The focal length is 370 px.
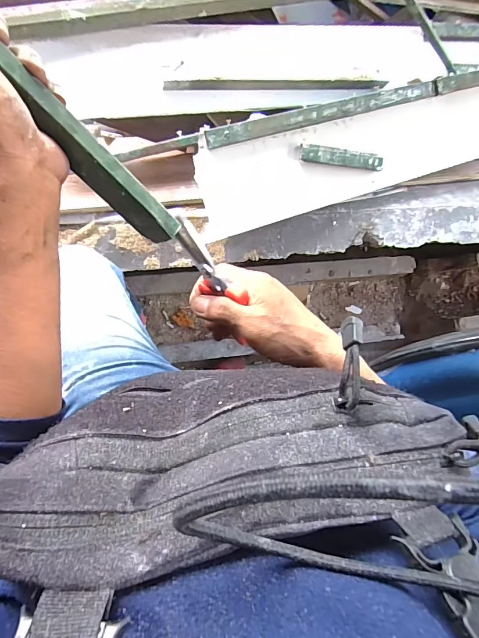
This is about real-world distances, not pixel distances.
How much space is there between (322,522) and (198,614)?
6.8cm

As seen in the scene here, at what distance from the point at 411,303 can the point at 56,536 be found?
1596mm

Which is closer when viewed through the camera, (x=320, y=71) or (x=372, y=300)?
(x=320, y=71)

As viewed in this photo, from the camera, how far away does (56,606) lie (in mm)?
137

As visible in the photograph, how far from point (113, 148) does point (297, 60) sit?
481 mm

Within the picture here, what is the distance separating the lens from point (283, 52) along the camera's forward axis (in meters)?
0.836

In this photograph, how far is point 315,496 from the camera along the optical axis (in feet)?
0.597

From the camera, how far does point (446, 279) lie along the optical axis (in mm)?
1501

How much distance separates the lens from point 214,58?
77.3 cm

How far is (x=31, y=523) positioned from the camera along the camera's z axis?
0.454ft

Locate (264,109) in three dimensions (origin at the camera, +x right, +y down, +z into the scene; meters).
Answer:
(0.055, -0.458, 0.819)

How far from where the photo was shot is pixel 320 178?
33.41 inches

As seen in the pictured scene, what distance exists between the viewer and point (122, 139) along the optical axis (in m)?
0.944

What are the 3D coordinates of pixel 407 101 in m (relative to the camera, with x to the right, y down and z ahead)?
(0.395, -0.510, 0.881)

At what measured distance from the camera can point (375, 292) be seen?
1487 millimetres

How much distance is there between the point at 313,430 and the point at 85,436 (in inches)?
4.32

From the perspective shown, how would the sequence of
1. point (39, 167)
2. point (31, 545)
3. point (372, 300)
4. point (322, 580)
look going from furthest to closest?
point (372, 300)
point (39, 167)
point (322, 580)
point (31, 545)

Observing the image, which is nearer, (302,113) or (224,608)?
(224,608)

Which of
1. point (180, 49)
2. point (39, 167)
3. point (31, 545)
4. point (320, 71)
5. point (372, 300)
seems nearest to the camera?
point (31, 545)

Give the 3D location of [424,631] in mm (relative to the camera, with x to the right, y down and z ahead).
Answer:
(76, 128, 154)

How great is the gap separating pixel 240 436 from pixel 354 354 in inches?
2.81

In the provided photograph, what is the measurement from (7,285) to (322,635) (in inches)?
10.23

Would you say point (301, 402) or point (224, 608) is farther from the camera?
point (301, 402)
